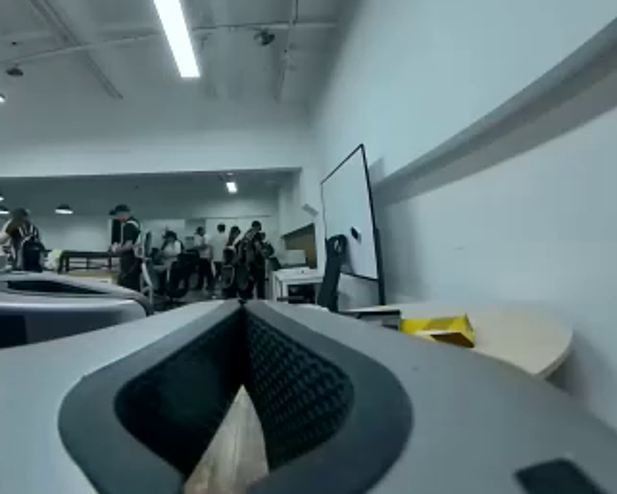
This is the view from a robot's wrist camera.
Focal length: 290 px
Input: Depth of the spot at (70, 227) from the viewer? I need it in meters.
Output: 4.06 m.
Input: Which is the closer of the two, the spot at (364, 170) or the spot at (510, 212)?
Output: The spot at (510, 212).
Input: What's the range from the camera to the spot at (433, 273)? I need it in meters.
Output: 1.79 m.
